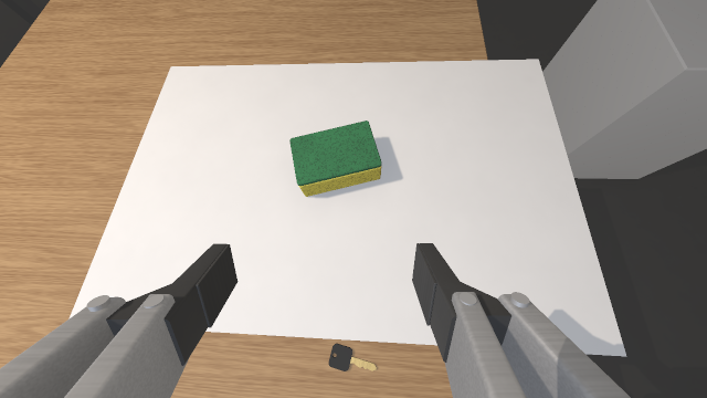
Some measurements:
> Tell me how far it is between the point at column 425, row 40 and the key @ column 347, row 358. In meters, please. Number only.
0.458
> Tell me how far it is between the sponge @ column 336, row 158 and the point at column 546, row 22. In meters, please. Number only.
2.210
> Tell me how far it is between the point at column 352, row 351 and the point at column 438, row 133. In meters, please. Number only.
0.282
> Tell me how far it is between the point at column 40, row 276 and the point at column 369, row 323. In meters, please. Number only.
0.396
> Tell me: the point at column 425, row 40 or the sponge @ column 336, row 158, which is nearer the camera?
sponge @ column 336, row 158
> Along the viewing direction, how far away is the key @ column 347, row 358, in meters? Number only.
0.252
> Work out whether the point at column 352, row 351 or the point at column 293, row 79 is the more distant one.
point at column 293, row 79
